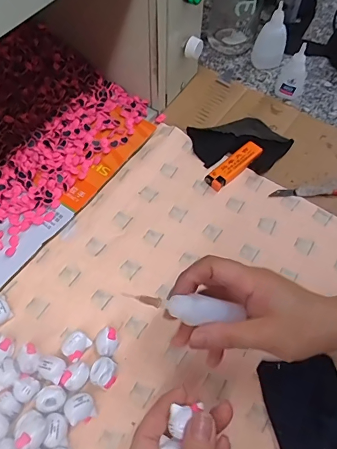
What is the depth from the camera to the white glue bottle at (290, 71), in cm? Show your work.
Edge pixels: (303, 42), (290, 100)
Actual size across the line of sight ≈ 7.9 cm
Apparent size = √((303 - 290)² + (100 - 42)²) = 59 px
Focal length ≈ 400 px
Distance from the camera = focal length × actual size / apparent size = 400 × 7.9 / 59 = 53.6 cm
